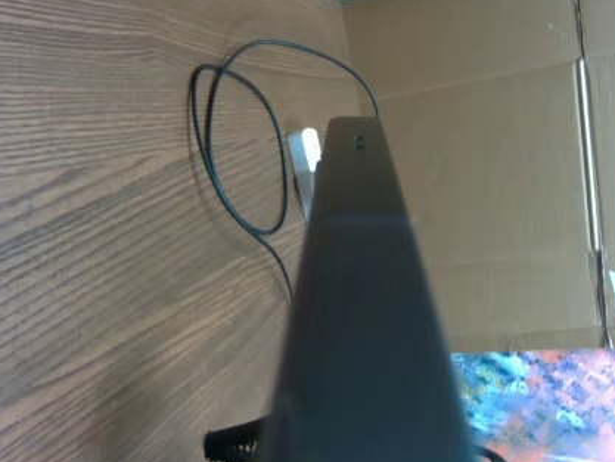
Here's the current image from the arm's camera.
Let me know the depth of point 432,226. Measure in cm. A rough figure will do. Number only.
101
How far from the camera would you say point 272,312 is (cm)? A rough figure will do. Number only.
57
Compute the depth of point 524,307 in camera coordinates. Measure in cm. A rough figure will do. Number only.
98
How much greater is the camera distance to point 550,36 than to point 61,173 (cm)? A rough figure will do. Number only.
51
Compare the depth of point 15,129 and point 366,5; which is closer to the camera?
point 15,129
